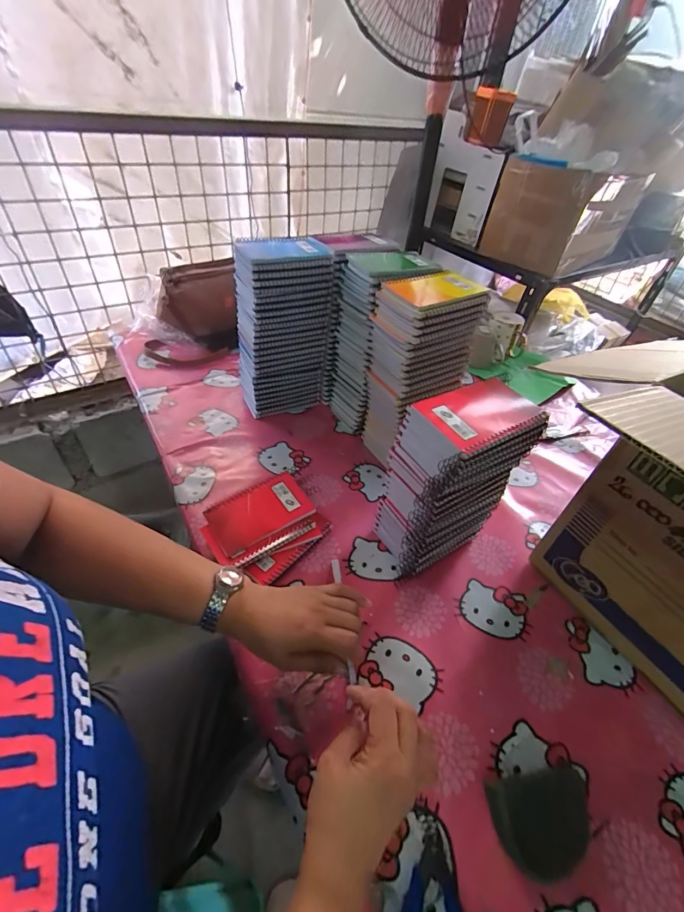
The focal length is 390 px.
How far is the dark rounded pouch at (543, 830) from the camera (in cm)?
34.9
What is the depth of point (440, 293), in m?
0.532
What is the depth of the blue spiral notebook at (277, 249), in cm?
60.3
